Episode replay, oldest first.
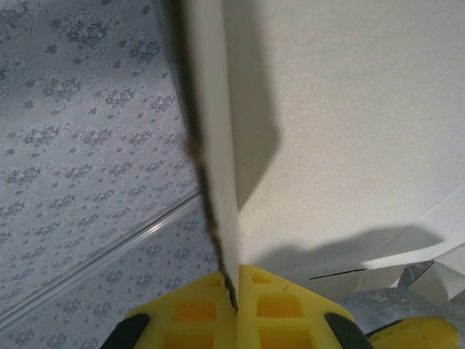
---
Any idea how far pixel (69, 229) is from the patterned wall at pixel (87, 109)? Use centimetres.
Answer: About 34.4 centimeters.
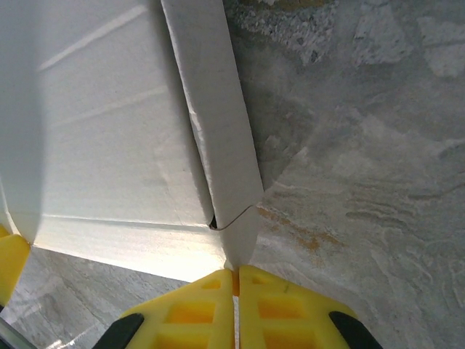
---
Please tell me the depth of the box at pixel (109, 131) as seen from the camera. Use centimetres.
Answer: Depth: 10.6 centimeters.
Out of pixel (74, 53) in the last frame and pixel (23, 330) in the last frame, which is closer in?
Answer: pixel (74, 53) in the last frame
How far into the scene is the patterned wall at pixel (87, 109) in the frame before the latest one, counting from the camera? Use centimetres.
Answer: It's 44.0 centimeters away.
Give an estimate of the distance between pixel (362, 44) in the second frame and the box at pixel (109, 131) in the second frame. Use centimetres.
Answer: That's roughly 9.0 centimeters.
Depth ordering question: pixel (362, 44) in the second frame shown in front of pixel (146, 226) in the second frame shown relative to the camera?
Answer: Yes.
